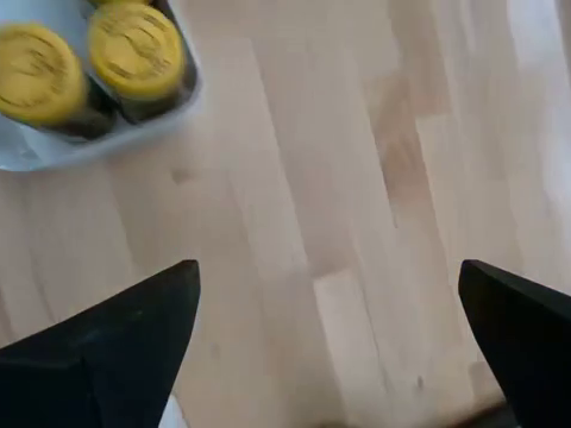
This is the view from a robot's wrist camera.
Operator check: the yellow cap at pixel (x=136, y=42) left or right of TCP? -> Going by the photo, left.
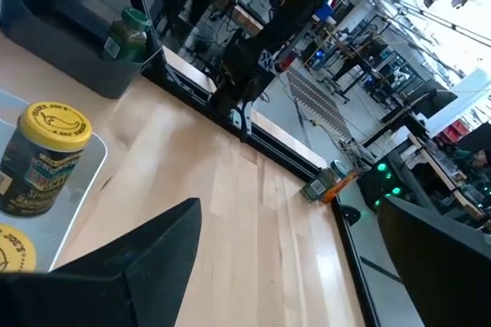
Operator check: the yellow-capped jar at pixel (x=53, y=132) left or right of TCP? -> Going by the photo, left.
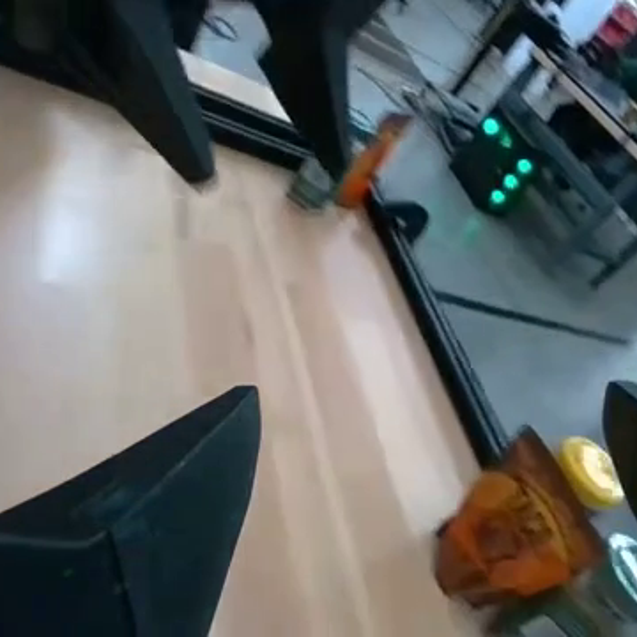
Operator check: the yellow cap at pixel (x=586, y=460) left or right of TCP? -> Going by the photo, right.
